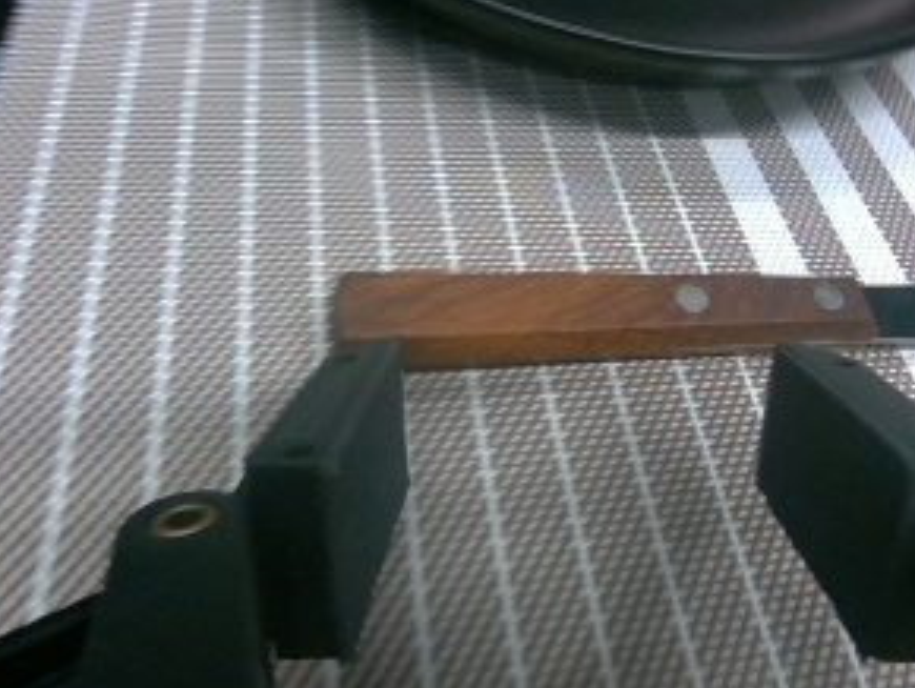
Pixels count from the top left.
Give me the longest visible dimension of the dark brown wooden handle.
9.6 centimeters or so.
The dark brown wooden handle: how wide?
Best guess: 1.5 centimeters.
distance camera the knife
11.7 centimeters from the camera.
